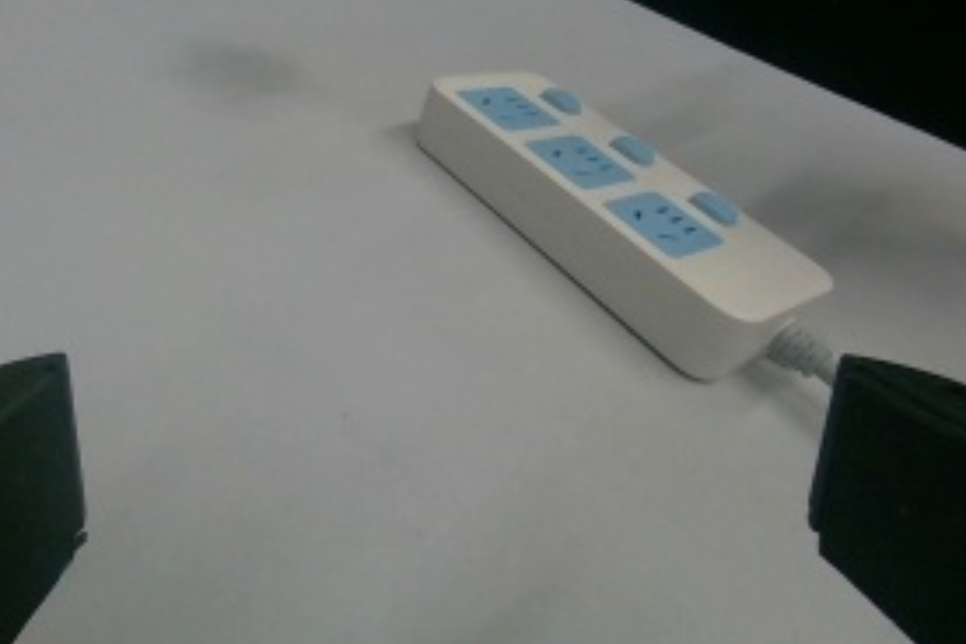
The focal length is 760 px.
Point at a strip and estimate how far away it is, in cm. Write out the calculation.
Location: (617, 211)
Opposite edges: (433, 90), (774, 334)
Size in pixels = sqrt((774 - 433)^2 + (334 - 90)^2) = 419 px
Physical size: about 16.2 cm
Depth = focal length * physical size / size in pixels = 760 * 16.2 / 419 = 29.4 cm
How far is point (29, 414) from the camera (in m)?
0.076
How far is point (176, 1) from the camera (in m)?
0.392
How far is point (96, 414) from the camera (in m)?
0.193
